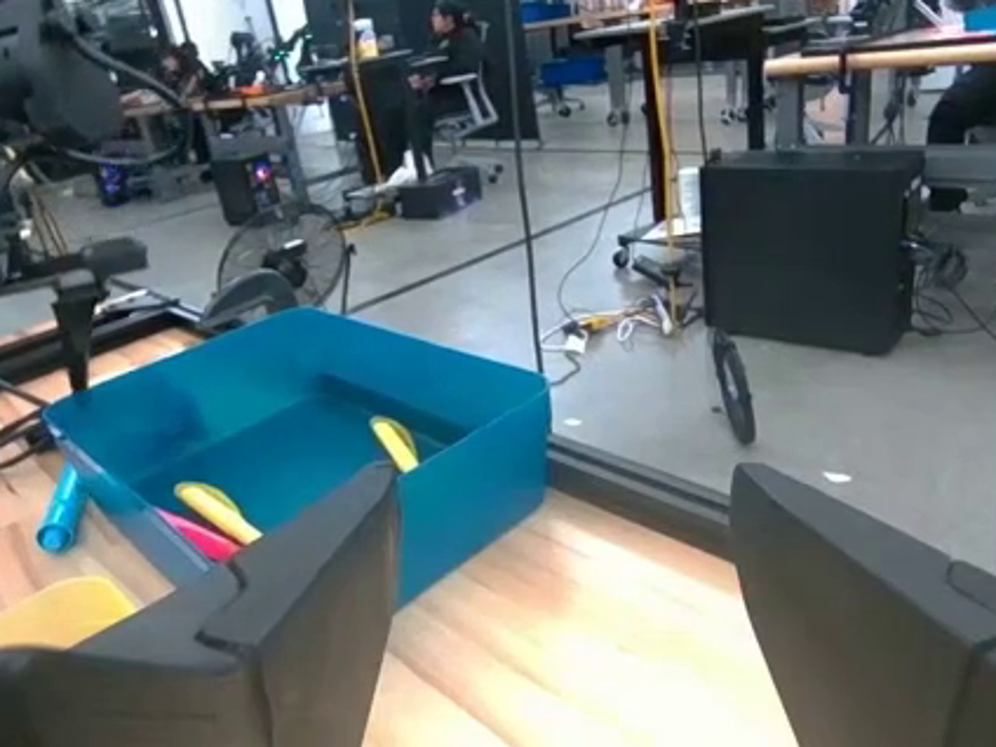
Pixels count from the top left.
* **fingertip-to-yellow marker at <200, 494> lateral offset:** 17.9 centimetres left
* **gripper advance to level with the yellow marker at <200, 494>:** 28.2 centimetres
